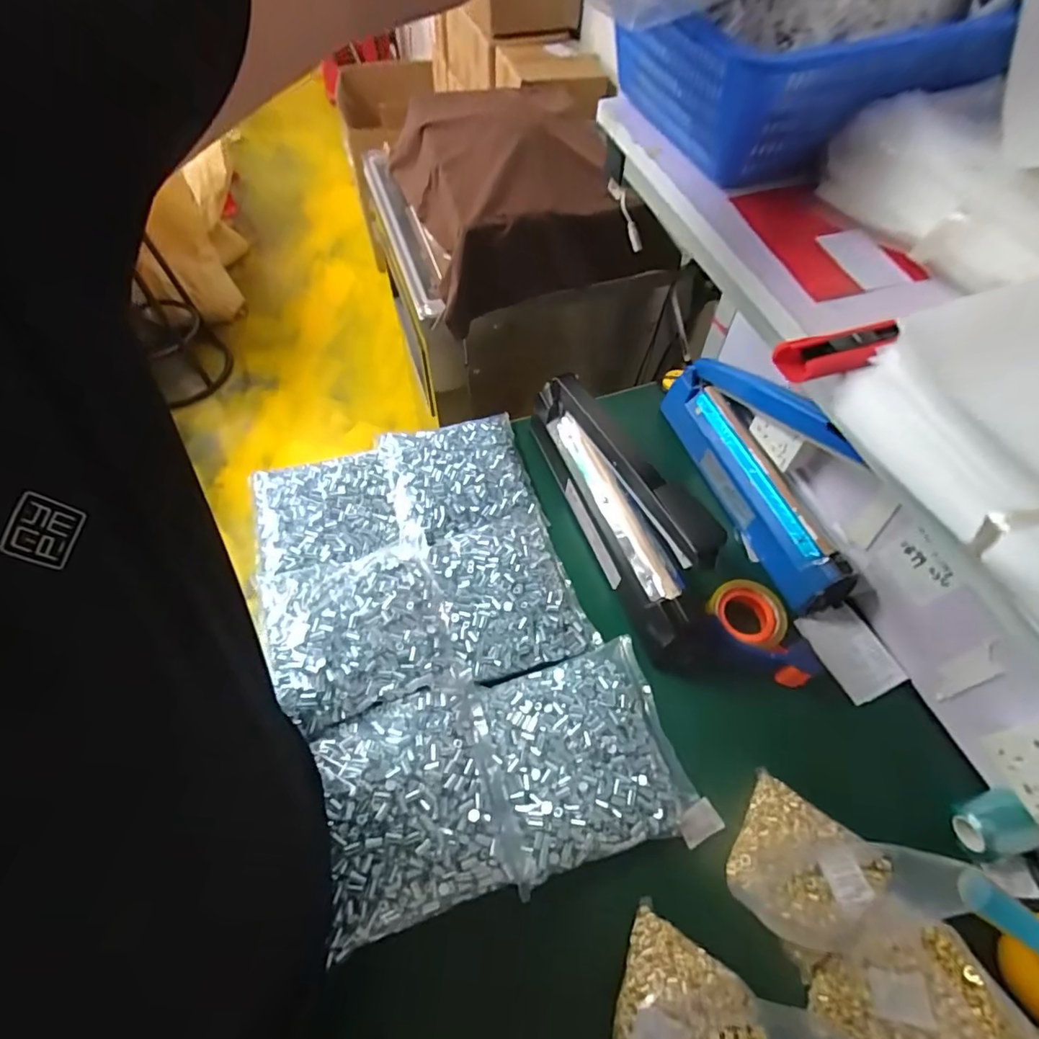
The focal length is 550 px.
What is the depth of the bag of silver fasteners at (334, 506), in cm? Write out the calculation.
Edge pixels: (255, 527), (393, 499)
Actual span ≈ 20.2 cm
Apparent span = sqrt((393 - 255)^2 + (527 - 499)^2) = 141 px
Depth = focal length * actual span / apparent span = 550 * 20.2 / 141 = 78.8 cm
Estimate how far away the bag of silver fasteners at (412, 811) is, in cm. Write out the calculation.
Edge pixels: (370, 709), (421, 922)
Actual span ≈ 23.2 cm
Apparent span = sqrt((421 - 370)^2 + (922 - 709)^2) = 219 px
Depth = focal length * actual span / apparent span = 550 * 23.2 / 219 = 58.3 cm
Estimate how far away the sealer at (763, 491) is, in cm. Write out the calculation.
Edge pixels: (700, 358), (845, 600)
Actual span ≈ 38.0 cm
Apparent span = sqrt((845 - 700)^2 + (600 - 358)^2) = 282 px
Depth = focal length * actual span / apparent span = 550 * 38.0 / 282 = 74.1 cm
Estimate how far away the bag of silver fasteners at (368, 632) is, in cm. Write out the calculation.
Edge pixels: (268, 669), (443, 615)
Actual span ≈ 22.4 cm
Apparent span = sqrt((443 - 268)^2 + (669 - 615)^2) = 183 px
Depth = focal length * actual span / apparent span = 550 * 22.4 / 183 = 67.3 cm
